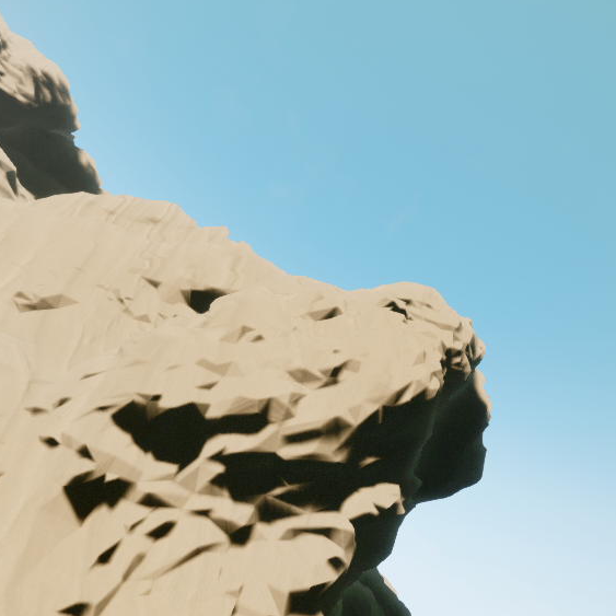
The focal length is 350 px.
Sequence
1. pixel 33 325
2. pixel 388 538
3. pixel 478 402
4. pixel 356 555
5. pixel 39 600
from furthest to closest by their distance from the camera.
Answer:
pixel 478 402
pixel 33 325
pixel 388 538
pixel 356 555
pixel 39 600

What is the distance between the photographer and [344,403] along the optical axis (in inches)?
482

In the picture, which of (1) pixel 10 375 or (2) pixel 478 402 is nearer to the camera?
(1) pixel 10 375

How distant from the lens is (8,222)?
19.6 metres

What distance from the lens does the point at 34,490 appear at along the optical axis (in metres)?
9.39

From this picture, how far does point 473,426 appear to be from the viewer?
20.1 metres

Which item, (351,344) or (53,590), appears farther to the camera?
(351,344)

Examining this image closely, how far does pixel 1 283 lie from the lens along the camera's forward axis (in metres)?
16.3

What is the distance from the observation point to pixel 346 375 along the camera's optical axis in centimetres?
1285

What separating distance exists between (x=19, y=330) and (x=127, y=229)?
1487cm

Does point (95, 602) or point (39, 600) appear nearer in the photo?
point (39, 600)

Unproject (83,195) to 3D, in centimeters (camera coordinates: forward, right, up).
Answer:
(2789, -1773, 891)

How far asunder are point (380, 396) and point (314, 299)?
5.64m

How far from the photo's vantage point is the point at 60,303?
17.6 m

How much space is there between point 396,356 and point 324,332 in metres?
3.16

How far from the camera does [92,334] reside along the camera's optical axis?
16.4 m

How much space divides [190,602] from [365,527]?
5.75m

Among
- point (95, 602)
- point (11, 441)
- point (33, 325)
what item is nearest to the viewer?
point (95, 602)

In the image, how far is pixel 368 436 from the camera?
12.4 metres

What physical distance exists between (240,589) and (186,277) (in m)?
15.3

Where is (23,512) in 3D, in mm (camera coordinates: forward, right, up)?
(8915, -7247, -5231)

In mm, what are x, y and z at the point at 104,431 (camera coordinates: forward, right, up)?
(10854, -6299, -3848)

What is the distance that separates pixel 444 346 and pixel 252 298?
30.1ft
